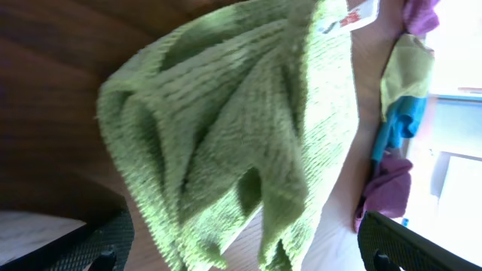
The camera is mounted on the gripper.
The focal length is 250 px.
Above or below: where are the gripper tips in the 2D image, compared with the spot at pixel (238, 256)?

above

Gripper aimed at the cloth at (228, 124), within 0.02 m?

no

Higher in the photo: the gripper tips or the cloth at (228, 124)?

the cloth at (228, 124)

